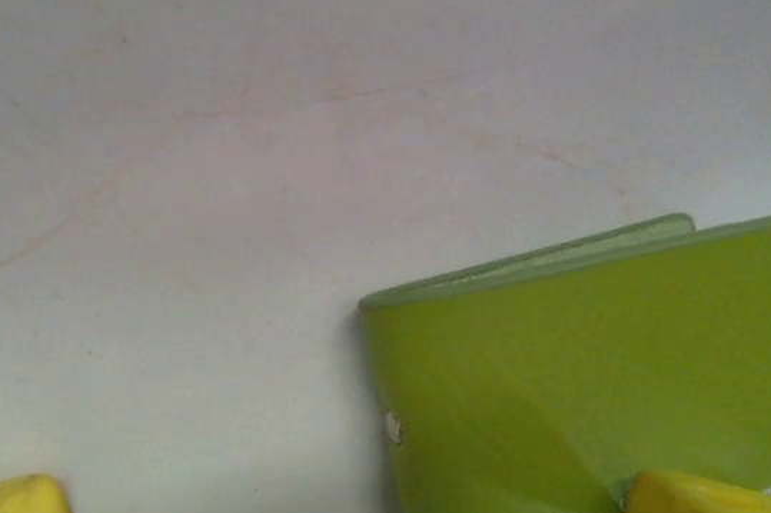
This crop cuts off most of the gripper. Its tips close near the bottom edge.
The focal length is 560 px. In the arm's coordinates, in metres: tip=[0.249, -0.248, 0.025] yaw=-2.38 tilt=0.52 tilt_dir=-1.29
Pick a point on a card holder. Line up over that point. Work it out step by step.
Card holder: pixel (561, 409)
Going straight down, the gripper lands at: (327, 483)
Error right in the picture: about 0.041 m
Error up in the picture: about 0.014 m
Picture right, in the arm's axes = (cos(yaw), sin(yaw)) = (cos(-2.38), sin(-2.38)) = (-0.724, -0.690)
Picture up, in the arm's axes = (-sin(yaw), cos(yaw)) = (0.690, -0.724)
Move = error right * picture right + error up * picture up = 0.041 * (-0.724, -0.690) + 0.014 * (0.690, -0.724) = (-0.020, -0.038) m
Goal = tip + move = (0.249, -0.248) + (-0.020, -0.038) = (0.229, -0.286) m
Length of the move = sqrt((-0.020)^2 + (-0.038)^2) = 0.043 m
Already lined up (within 0.02 m)? 0.043 >= 0.02, so no
